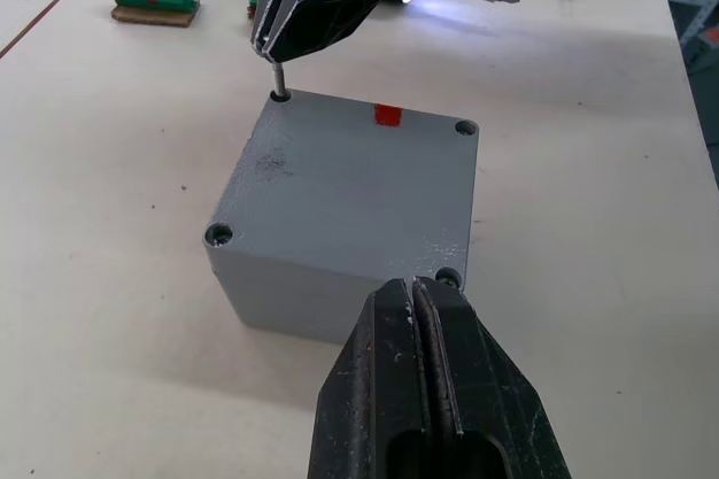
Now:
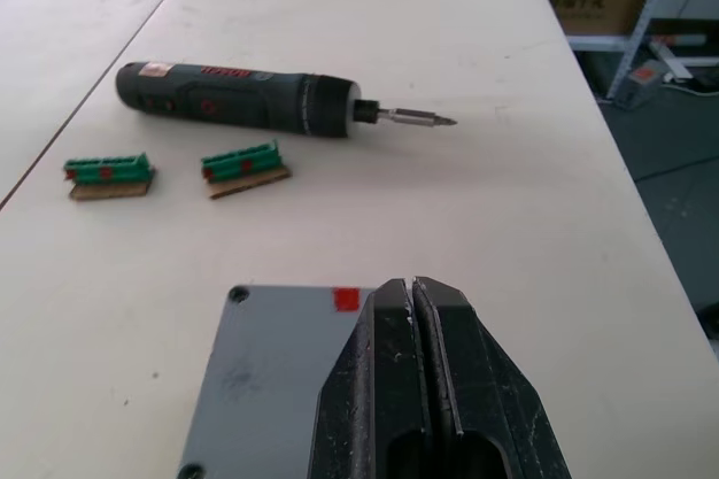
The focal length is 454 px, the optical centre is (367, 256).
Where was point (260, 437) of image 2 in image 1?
[288, 214]
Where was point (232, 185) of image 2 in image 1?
hidden
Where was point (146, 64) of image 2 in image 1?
out of view
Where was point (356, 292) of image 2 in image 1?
[399, 111]
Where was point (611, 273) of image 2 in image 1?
[651, 174]
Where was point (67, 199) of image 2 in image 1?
[108, 18]
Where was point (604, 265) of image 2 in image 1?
[646, 165]
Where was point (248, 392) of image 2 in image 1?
[281, 176]
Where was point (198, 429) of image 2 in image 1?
[229, 197]
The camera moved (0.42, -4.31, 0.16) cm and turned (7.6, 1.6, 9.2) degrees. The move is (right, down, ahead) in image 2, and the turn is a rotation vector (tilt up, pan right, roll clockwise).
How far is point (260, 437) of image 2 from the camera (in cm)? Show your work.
Match in image 1: (288, 214)
Lens distortion: small
With the camera's turn undone = (288, 214) rotated by (-7.6, -1.6, -9.2) degrees = (274, 288)
Shift in y = 288 - 437 = -149 px
Pixels from centre = 288 - 256 = 32 px
Depth = (focal length * move down - pixels from centre * move ahead) / shift = (454 * (-4.31) - 32 * 0.16) / (-149) = (-1956.74 - 5.12) / (-149) = -1961.86 / (-149) = 13.2 cm
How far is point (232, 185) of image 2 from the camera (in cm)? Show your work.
Match in image 1: hidden, so can't triangulate
Depth ~ 27.4 cm
